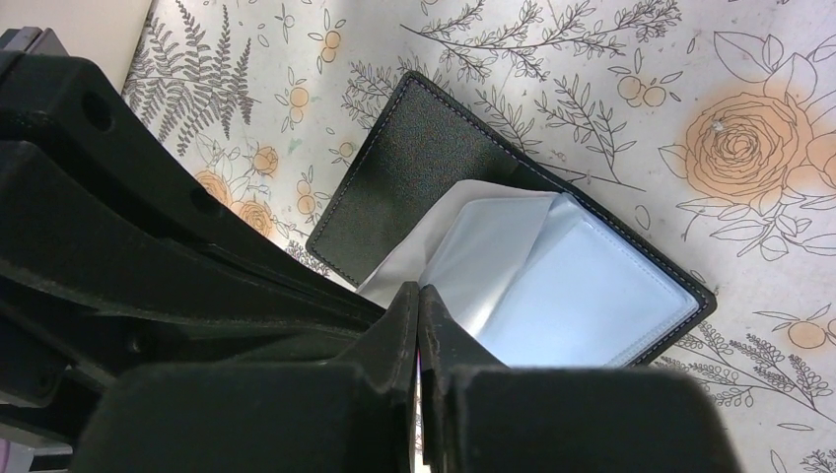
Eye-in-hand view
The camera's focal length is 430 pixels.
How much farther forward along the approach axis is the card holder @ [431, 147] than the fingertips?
8.7 cm
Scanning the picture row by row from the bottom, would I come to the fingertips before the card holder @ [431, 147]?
yes
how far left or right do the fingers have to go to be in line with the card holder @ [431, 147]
right 0.5 cm
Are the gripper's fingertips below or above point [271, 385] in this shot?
above
